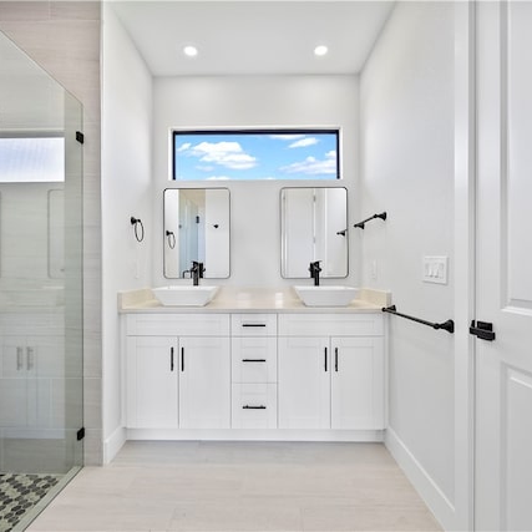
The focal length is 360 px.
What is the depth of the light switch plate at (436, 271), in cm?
163.8
